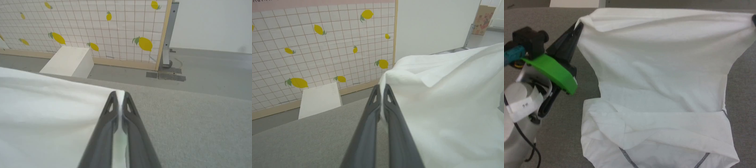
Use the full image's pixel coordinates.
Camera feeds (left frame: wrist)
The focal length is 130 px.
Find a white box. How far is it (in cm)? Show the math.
Pixel: (67, 61)
Edges: (50, 59), (93, 64)
Apparent size = √((93 − 50)² + (64 − 59)²) = 43 px
Real size ≈ 28.9 cm
Depth = focal length × real size / apparent size = 130 × 28.9 / 43 = 87.4 cm
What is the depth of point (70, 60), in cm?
82.6
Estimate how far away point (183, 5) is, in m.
0.703
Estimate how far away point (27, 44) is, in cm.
103.1
